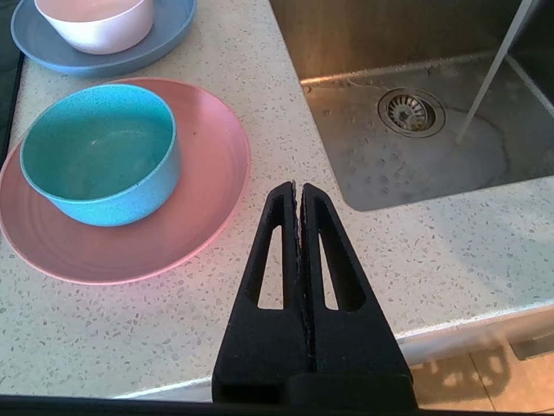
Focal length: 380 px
**At what distance from the camera does the spot at pixel 531,29 appear, in cm? No need to be exact. Answer in a sentence.**
That's 72 cm.

**In this picture, how far from the camera is the spot at pixel 219,57, in cm? No need to be exact. Tell me briefly.**
Close to 41 cm.

**Find the depth of the pink plate located at 210,190. (in cm) No need to be exact. Tell me briefly.**
About 31 cm from the camera.

**Would you say the spot at pixel 158,304 sits under 47 cm away from the camera? True or false?**
true

**Checking: how far is the spot at pixel 401,31 from my camera right now, in cm? No need to be exact. Tell me briefly.**
67 cm from the camera.

**What's the z-distance of the spot at pixel 52,323 from the camera, in cm? No need to be exact. Tell me briefly.**
Roughly 26 cm.

**Report the depth value at the spot at pixel 475,153. (in cm) No need to be exact. Answer in a sentence.**
The camera is 65 cm from the spot at pixel 475,153.

**In this picture, how far from the camera is the spot at pixel 310,37, in cm? No need to be exact. Tell me briefly.**
Around 64 cm.

